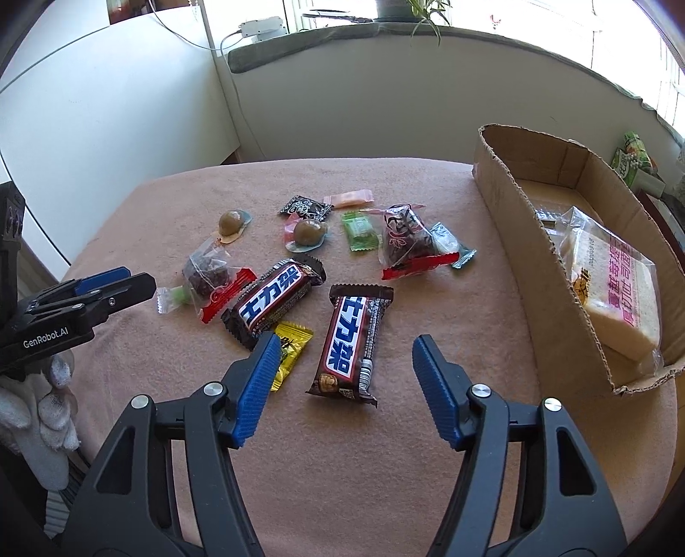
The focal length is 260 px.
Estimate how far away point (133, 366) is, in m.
0.15
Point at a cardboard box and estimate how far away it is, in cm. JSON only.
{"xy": [509, 205], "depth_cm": 15.8}
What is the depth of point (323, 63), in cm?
49.6
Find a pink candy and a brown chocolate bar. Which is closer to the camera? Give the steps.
Pink candy: at (349, 197), depth ≈ 24.7 cm
Brown chocolate bar: at (352, 338), depth ≈ 13.9 cm
Comparison: 13.9 < 24.7
Closer to the camera: brown chocolate bar
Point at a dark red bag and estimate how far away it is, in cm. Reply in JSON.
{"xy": [405, 239], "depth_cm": 16.8}
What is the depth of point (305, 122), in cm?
63.3
